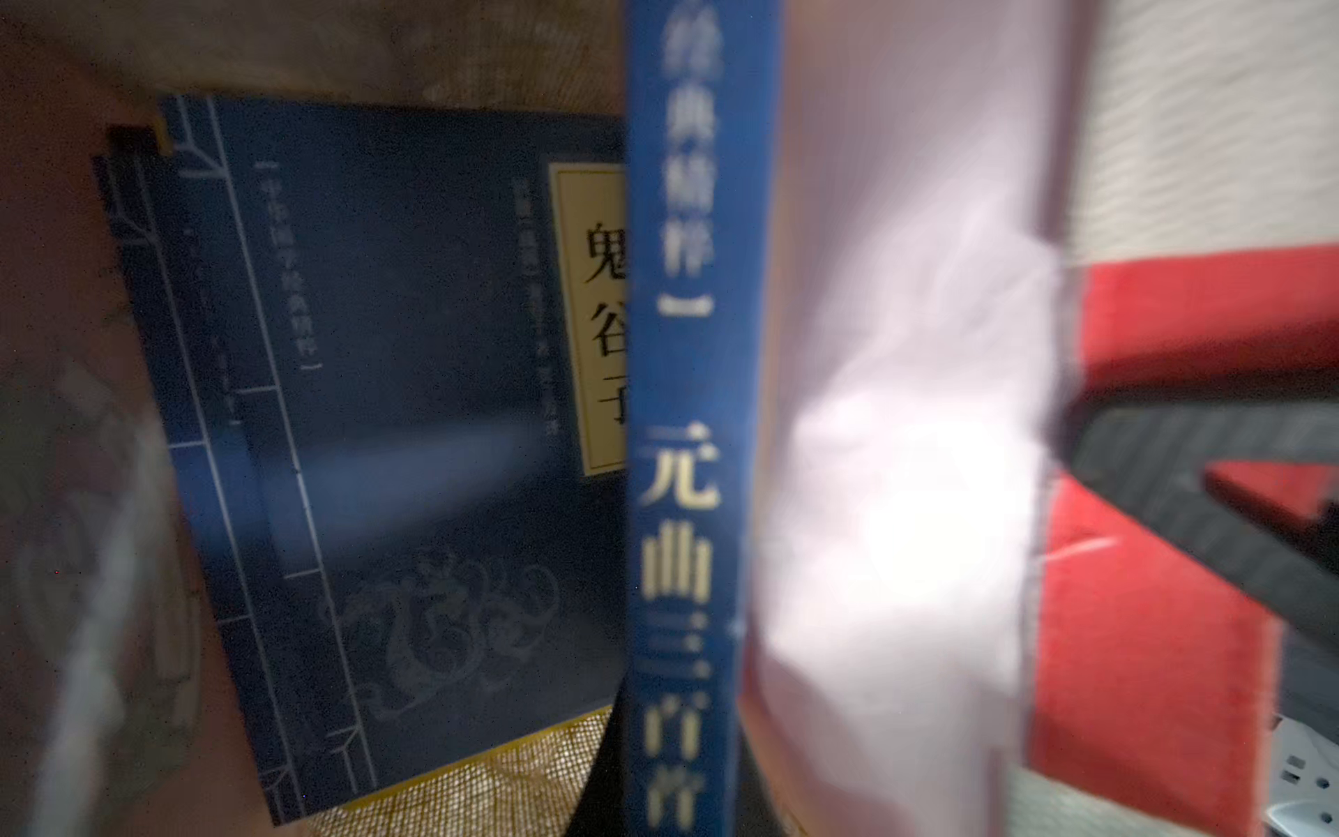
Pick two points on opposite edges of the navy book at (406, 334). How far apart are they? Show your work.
Real size ≈ 17.4 cm
Endpoints: (347, 106), (512, 739)
Size in pixels = √((512 - 347)² + (739 - 106)²) = 654 px
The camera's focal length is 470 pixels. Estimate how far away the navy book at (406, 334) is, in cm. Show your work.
Depth = focal length · real size / size in pixels = 470 · 17.4 / 654 = 12.5 cm
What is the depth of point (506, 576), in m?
0.142
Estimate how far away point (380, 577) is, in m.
0.130
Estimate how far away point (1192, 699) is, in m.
0.067
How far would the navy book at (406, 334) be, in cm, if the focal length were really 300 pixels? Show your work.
Depth = focal length · real size / size in pixels = 300 · 17.4 / 654 = 8.0 cm
